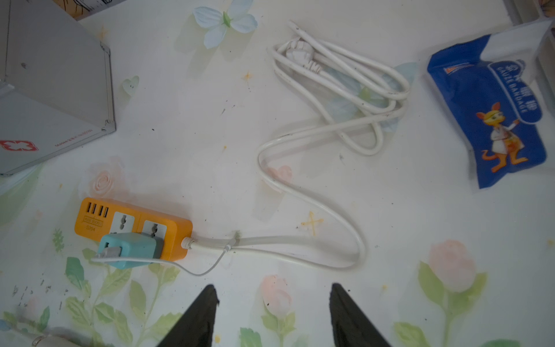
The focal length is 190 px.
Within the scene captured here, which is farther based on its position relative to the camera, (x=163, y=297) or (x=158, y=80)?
(x=158, y=80)

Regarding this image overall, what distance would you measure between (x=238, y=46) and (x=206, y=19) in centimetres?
8.4

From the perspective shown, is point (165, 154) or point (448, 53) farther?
point (165, 154)

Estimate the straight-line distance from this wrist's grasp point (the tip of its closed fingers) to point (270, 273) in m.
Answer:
0.15

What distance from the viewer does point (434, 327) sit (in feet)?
0.64

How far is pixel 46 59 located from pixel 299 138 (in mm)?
334

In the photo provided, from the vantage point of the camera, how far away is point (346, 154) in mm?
240

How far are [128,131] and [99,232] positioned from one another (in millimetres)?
152

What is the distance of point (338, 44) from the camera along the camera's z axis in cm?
26.6

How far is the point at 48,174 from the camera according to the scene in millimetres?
342

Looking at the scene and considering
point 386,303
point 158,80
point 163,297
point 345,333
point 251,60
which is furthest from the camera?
point 158,80

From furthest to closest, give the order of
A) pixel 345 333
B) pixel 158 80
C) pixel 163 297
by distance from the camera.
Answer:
1. pixel 158 80
2. pixel 163 297
3. pixel 345 333

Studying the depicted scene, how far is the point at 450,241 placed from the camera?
0.670 feet

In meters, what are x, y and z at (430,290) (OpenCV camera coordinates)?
(0.164, 0.105, 0.201)

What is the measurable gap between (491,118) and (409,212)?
11.1cm

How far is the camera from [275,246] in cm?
24.1

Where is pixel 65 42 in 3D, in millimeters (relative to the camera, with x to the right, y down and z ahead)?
(-291, -182, 273)

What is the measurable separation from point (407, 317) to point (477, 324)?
62mm

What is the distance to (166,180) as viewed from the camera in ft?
0.95

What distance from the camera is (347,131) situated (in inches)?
9.55

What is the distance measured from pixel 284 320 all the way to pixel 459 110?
0.951ft

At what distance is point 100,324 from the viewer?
0.27 meters

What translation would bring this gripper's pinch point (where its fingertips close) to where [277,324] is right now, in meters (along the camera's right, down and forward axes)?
(0.005, 0.105, 0.131)

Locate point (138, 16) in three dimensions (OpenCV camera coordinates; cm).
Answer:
(-24.8, -28.5, 36.0)

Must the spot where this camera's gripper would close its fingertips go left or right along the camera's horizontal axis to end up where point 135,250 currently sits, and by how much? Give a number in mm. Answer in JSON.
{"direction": "left", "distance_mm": 146}

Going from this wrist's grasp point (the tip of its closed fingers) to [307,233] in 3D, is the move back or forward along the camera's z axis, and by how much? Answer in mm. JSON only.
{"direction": "forward", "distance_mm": 140}
